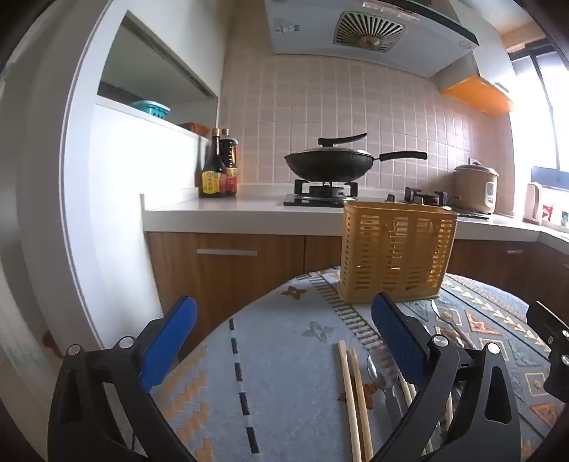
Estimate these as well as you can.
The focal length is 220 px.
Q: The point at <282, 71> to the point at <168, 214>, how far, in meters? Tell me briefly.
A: distance from the point at <282, 71> to the point at <168, 214> is roughly 0.900m
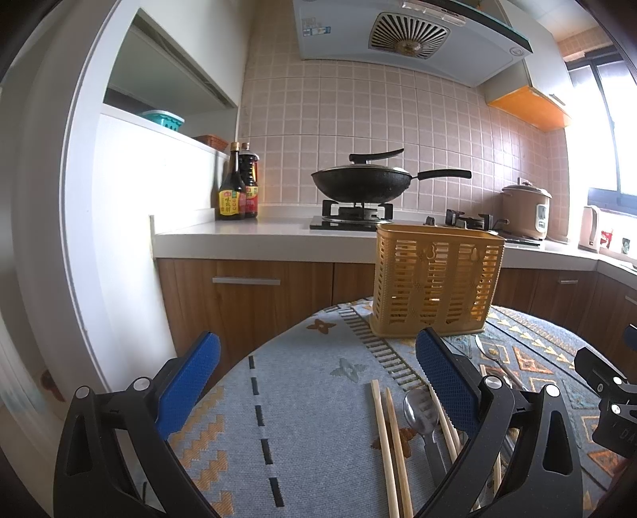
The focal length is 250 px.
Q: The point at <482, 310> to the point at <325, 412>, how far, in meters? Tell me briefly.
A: distance from the point at <482, 310> to the point at <325, 412> is roughly 0.260m
